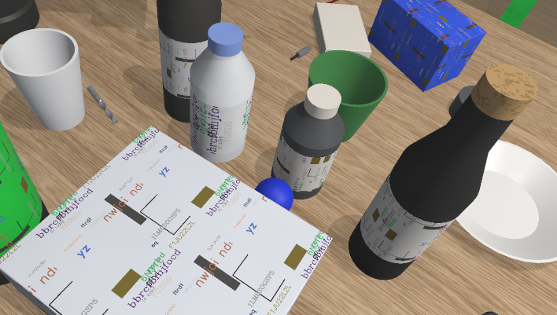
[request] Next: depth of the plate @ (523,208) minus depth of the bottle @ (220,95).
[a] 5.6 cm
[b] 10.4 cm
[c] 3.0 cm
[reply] [b] 10.4 cm
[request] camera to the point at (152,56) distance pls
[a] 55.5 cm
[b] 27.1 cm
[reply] [a] 55.5 cm
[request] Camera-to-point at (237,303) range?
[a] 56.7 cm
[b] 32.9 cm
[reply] [b] 32.9 cm
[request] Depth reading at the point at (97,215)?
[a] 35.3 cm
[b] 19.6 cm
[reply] [a] 35.3 cm
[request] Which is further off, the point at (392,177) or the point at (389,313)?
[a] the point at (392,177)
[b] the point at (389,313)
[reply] [b] the point at (389,313)
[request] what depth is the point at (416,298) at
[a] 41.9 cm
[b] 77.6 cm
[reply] [a] 41.9 cm
